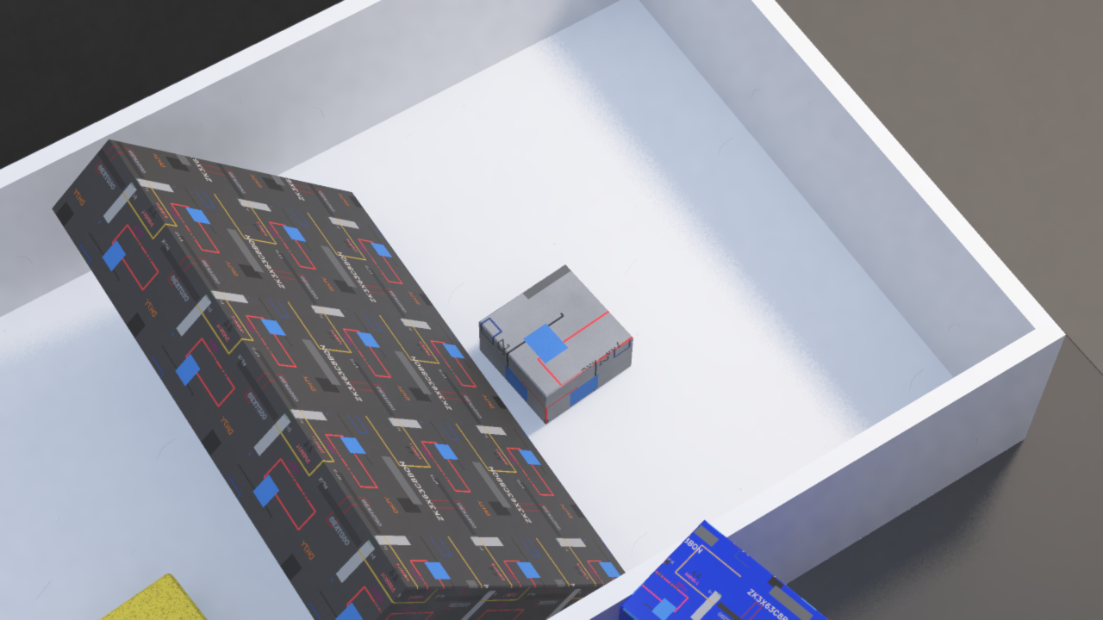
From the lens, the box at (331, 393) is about 1.18 m away.
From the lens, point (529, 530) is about 1.22 m away.
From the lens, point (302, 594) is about 1.12 m away.
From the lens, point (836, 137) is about 1.35 m away.
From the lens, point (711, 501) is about 1.32 m away.
